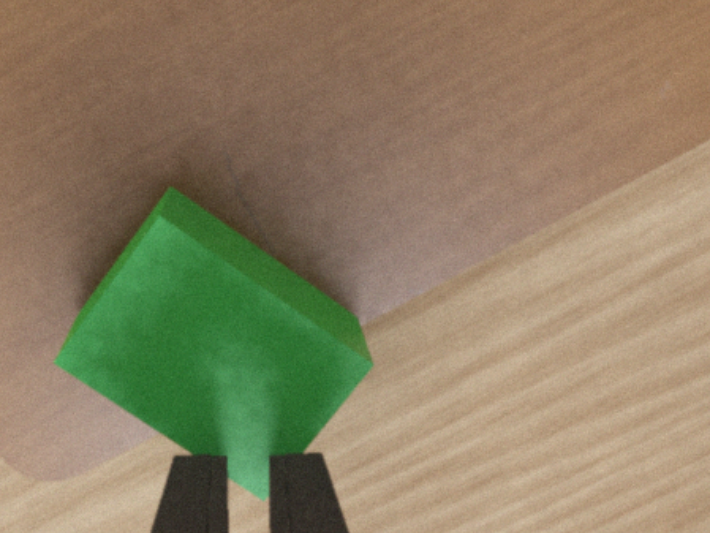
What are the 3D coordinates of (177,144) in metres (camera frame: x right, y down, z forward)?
(-0.031, -0.021, 0.166)

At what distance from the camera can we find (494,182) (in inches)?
6.87

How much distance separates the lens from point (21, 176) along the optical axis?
0.540ft

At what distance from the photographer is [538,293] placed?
0.601 ft

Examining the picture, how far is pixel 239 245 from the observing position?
16.4 centimetres

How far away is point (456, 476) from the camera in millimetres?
192

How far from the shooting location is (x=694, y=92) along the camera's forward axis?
174 millimetres

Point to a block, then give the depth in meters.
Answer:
(215, 343), 0.153 meters

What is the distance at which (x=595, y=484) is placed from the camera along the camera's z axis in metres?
0.20

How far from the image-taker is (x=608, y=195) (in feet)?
0.59

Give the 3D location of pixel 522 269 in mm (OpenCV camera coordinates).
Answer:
(30, 0, 182)
